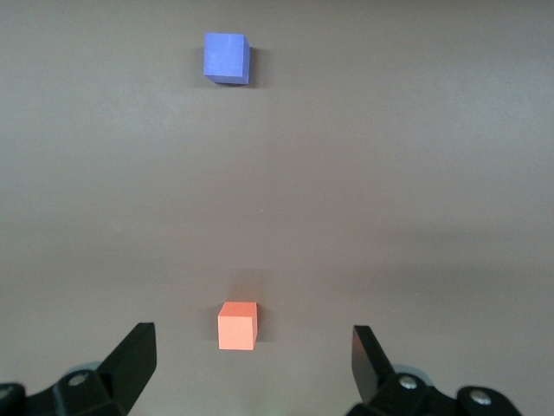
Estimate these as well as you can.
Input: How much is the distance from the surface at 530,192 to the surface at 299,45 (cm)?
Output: 46.3
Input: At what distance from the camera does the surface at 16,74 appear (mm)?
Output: 573
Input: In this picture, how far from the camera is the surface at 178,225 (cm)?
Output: 61.1
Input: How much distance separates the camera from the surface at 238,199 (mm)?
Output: 596
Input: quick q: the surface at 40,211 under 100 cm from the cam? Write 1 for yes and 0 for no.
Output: 1
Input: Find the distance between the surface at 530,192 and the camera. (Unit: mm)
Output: 568
